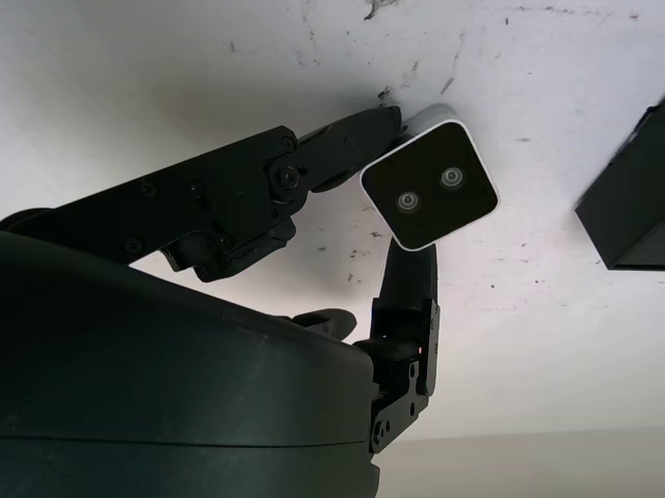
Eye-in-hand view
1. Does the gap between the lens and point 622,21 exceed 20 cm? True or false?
false
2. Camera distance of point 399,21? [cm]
roughly 12.6 cm
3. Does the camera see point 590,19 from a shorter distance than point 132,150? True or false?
true
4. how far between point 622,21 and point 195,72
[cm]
roughly 13.9 cm
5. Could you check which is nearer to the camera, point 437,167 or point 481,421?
point 437,167
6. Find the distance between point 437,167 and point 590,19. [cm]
roughly 6.6 cm
